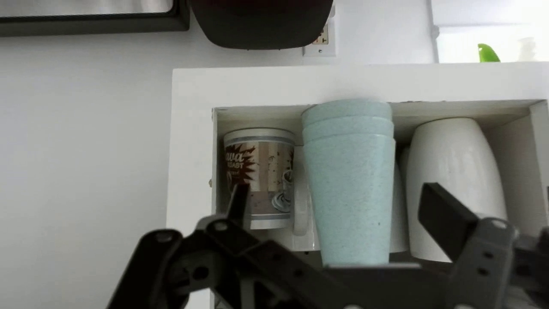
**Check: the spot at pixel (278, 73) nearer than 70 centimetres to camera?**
Yes

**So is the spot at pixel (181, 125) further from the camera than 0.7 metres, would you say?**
No

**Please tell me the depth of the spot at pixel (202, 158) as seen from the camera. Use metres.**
Around 0.277 metres

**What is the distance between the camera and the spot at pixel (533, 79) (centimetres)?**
Around 29.6 centimetres

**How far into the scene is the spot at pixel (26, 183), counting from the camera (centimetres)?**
Around 59.7 centimetres

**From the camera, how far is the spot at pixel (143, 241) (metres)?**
Around 0.105 metres

